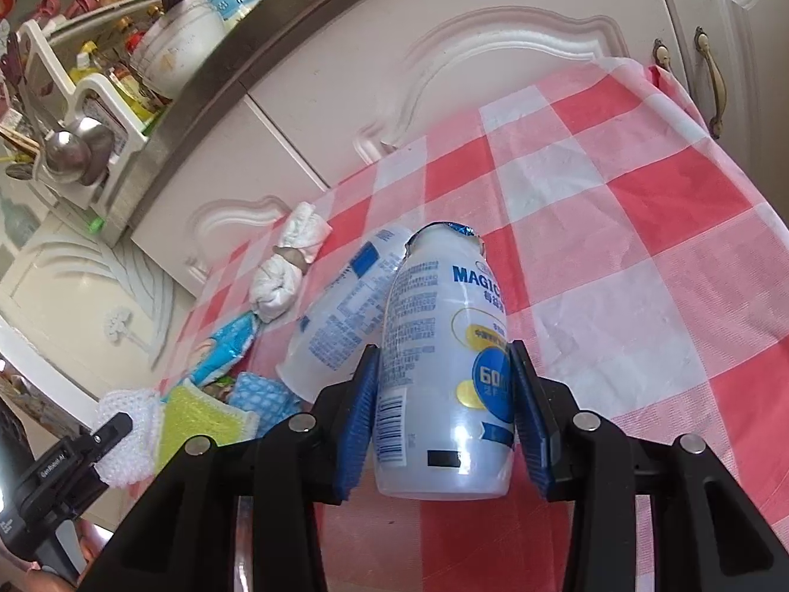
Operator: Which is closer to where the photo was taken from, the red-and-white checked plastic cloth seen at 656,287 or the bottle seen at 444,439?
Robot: the bottle
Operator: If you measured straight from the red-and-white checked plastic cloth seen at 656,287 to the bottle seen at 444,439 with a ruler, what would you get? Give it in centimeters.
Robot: 10 centimeters
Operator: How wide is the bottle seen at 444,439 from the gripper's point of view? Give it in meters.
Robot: 0.04 meters
